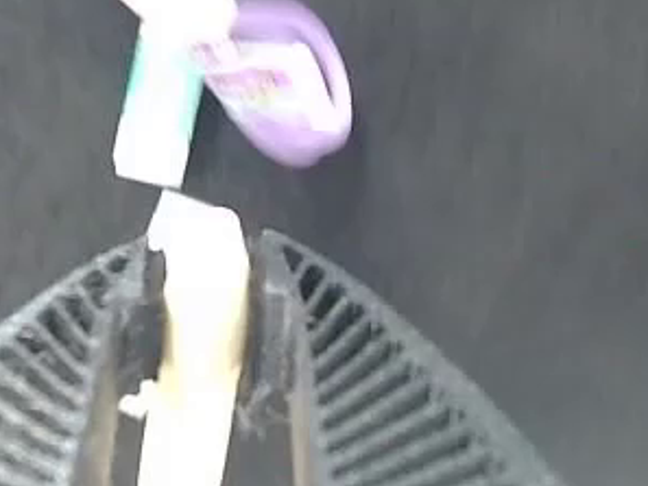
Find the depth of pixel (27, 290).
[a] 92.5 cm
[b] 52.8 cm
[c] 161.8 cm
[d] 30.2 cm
d
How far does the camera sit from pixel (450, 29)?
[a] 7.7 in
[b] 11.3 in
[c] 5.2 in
b
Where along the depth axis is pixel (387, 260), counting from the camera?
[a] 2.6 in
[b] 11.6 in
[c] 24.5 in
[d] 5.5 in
b
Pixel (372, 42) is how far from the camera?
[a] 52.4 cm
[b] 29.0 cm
b
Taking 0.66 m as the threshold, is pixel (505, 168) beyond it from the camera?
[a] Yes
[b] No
b
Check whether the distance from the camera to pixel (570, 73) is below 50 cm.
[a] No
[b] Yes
b
